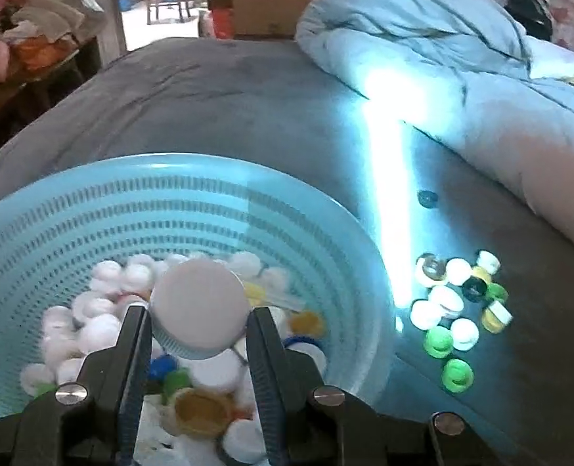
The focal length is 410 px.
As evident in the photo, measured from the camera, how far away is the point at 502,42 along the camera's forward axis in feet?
2.90

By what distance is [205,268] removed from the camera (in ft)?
0.41

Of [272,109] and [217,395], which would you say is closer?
[217,395]

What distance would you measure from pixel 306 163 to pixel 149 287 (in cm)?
34.3

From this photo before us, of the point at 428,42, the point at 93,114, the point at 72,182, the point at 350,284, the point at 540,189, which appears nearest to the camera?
the point at 350,284

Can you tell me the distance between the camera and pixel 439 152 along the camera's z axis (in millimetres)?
693

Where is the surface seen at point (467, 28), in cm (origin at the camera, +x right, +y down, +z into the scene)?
(49.6, -50.5, 87.9)

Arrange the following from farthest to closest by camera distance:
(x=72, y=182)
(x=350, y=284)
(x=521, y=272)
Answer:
(x=521, y=272) → (x=72, y=182) → (x=350, y=284)

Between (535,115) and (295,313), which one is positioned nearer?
(295,313)

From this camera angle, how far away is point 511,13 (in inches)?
51.03

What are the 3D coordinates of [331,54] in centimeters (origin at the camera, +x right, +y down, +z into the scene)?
(12.1, -41.8, 89.8)

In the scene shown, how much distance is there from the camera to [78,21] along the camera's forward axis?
4.843 ft

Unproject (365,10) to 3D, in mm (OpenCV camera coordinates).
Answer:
(220, -535, 881)

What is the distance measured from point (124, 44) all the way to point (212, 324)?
3.19m

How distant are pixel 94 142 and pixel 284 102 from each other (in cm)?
38.8

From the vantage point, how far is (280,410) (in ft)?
0.26

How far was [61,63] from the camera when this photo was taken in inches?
55.03

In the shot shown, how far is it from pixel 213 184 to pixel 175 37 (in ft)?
3.45

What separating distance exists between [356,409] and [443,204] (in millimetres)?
542

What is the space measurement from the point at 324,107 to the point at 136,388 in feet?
2.55

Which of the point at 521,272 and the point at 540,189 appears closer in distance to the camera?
the point at 521,272

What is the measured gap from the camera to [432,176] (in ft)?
2.05

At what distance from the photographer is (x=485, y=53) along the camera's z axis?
916mm
